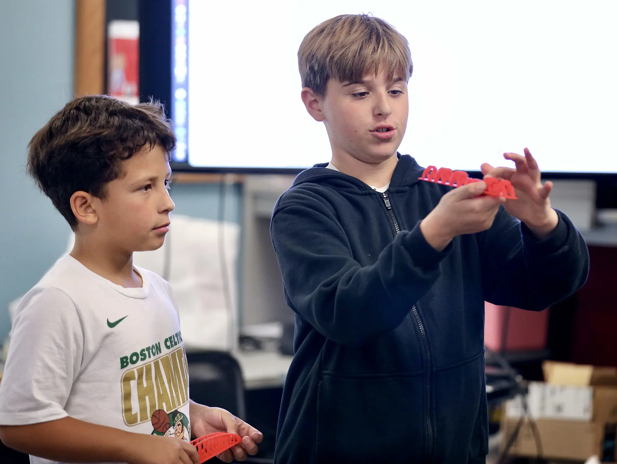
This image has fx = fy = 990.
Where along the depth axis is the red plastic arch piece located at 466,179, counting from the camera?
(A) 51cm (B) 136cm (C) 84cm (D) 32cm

(B)

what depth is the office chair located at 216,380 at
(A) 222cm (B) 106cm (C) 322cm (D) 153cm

(A)

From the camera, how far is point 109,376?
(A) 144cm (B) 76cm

(A)

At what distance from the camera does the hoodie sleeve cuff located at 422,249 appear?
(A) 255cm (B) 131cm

(B)

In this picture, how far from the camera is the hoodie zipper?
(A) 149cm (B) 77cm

(A)

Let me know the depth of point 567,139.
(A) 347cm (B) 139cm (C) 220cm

(C)

